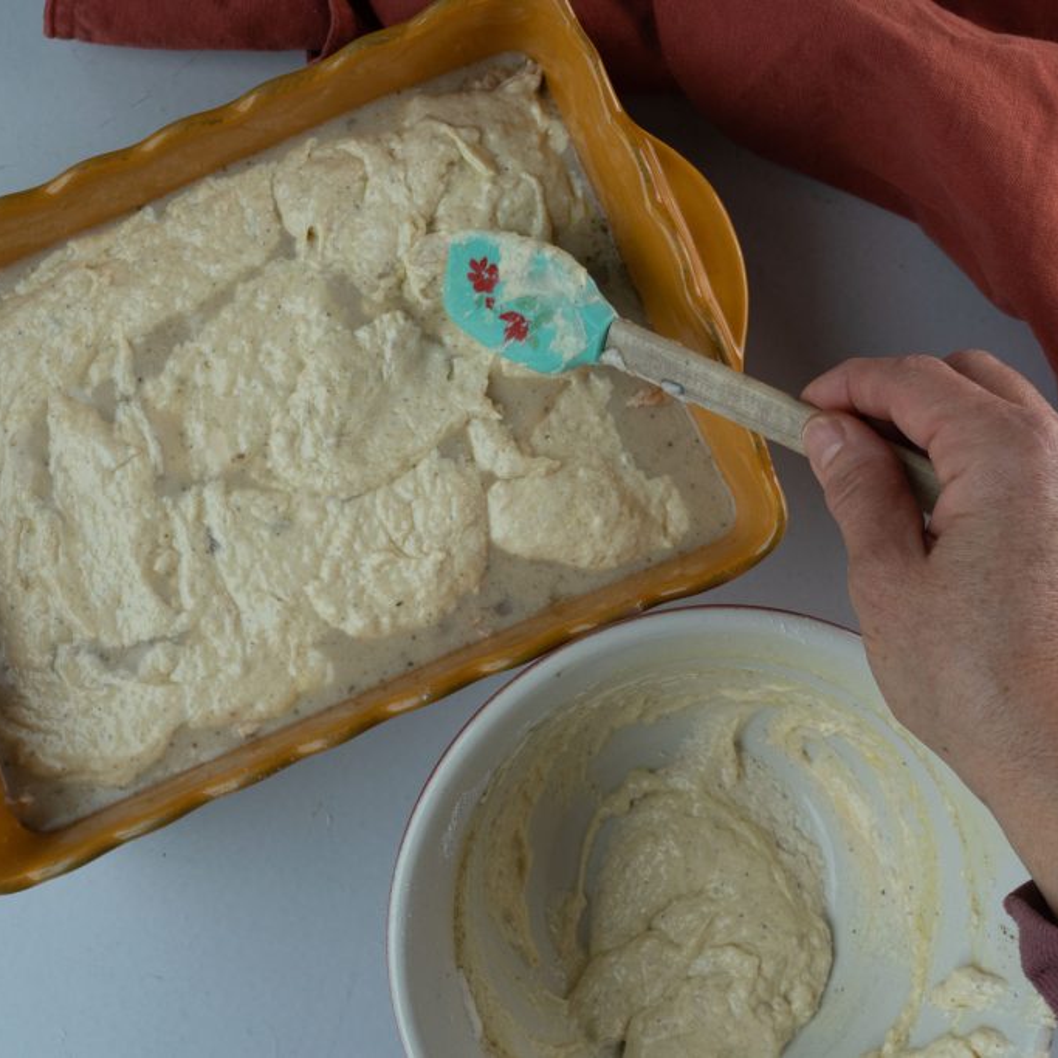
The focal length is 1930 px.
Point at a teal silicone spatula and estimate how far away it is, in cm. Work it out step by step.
Pixel: (592, 332)
Endpoints: (448, 265), (939, 488)
Size in the image = sqrt((939 - 448)**2 + (488 - 265)**2) = 539 px
Physical size ~ 18.8 cm
Distance from the camera = focal length * physical size / size in the image = 1930 * 18.8 / 539 = 67.3 cm
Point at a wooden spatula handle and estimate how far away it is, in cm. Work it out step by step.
Pixel: (735, 397)
Endpoints: (611, 340), (937, 485)
Size in the image = sqrt((937 - 611)**2 + (485 - 340)**2) = 357 px
Physical size ~ 11.9 cm
Distance from the camera = focal length * physical size / size in the image = 1930 * 11.9 / 357 = 64.3 cm
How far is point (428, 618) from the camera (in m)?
0.696
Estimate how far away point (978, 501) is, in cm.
56.7
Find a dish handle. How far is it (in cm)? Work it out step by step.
Pixel: (708, 236)
Endpoints: (645, 130), (745, 343)
Size in the image = sqrt((745 - 645)**2 + (343 - 130)**2) = 235 px
Physical size ~ 8.4 cm
Distance from the camera = focal length * physical size / size in the image = 1930 * 8.4 / 235 = 69.0 cm
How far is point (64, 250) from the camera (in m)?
0.702
